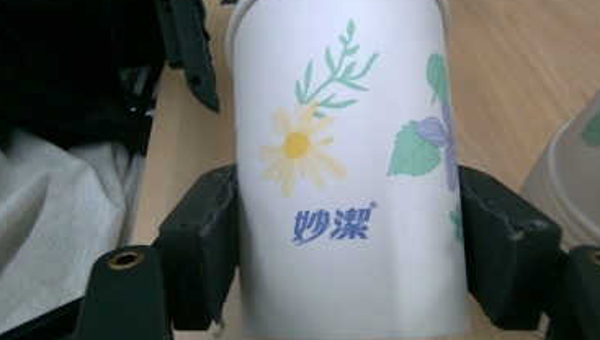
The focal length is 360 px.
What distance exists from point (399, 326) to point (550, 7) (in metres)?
0.399

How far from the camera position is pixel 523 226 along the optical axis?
0.219 ft

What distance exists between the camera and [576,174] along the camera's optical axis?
11.4 centimetres

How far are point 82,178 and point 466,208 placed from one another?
271mm

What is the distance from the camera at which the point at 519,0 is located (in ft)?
1.156

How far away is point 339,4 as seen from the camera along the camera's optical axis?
8.3 centimetres

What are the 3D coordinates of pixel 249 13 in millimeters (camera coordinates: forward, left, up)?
(97, 14, 42)

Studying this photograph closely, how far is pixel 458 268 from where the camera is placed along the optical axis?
7.9 cm

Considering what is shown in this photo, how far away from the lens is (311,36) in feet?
0.275

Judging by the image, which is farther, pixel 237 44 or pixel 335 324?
pixel 237 44

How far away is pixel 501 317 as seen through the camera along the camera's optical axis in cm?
7.2

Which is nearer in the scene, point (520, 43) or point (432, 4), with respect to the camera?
point (432, 4)

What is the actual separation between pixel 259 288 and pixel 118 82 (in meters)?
0.329

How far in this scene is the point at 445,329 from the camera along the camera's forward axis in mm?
73

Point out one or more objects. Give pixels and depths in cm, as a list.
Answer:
- cup (347,164): 7.7 cm

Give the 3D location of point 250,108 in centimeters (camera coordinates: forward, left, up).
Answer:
(9.1, 1.2, 1.6)
